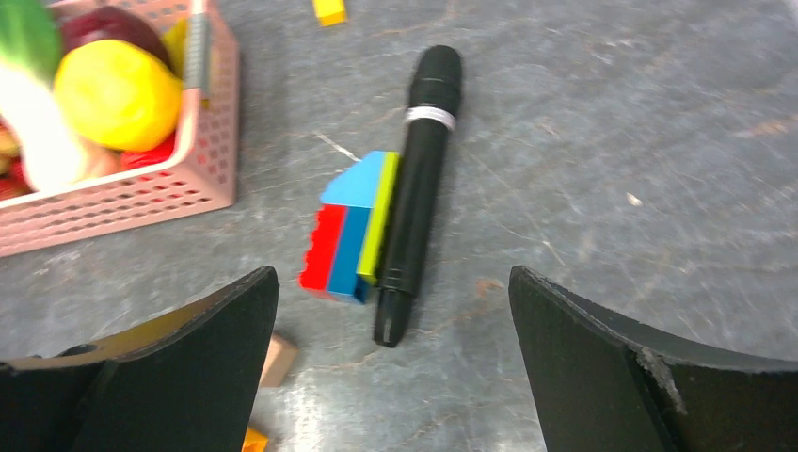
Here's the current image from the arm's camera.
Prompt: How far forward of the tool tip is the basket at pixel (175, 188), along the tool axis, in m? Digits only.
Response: 0.133

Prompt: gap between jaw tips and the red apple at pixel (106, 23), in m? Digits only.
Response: 0.311

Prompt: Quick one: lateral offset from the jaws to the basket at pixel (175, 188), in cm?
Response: left by 16.5

